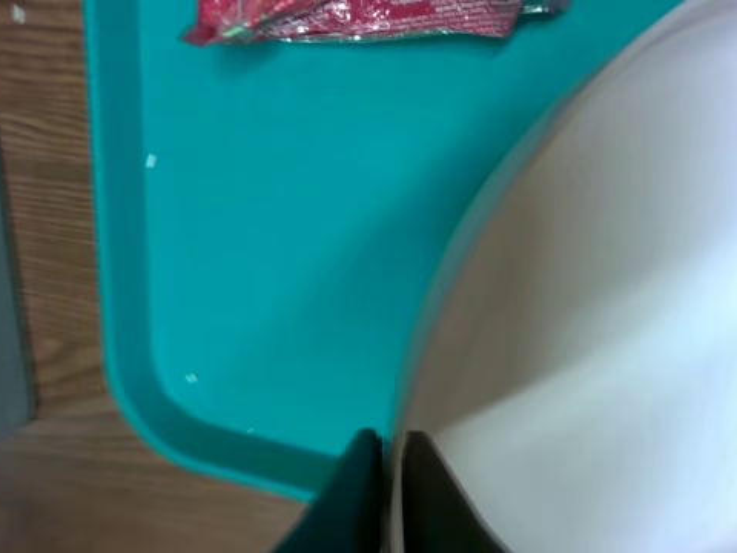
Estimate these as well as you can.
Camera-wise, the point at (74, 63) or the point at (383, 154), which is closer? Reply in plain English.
Of the point at (74, 63) and the point at (383, 154), the lower depth value goes to the point at (383, 154).
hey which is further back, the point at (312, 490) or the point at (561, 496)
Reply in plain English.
Depth comparison of the point at (312, 490) and the point at (561, 496): the farther is the point at (312, 490).
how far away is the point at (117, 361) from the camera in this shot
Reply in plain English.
The point at (117, 361) is at a depth of 24 centimetres.
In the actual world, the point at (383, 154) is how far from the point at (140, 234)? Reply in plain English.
distance from the point at (383, 154) to the point at (140, 234) is roughly 12 centimetres
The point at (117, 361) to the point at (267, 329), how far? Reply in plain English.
The direct distance between the point at (117, 361) and the point at (267, 329) works out to 7 centimetres.
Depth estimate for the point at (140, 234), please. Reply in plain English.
Along the camera's viewing axis, the point at (140, 234) is 23 centimetres out.
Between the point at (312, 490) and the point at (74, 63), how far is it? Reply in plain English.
The point at (74, 63) and the point at (312, 490) are 22 centimetres apart.
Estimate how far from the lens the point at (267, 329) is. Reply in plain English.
The z-distance from the camera to the point at (267, 329) is 22 centimetres.
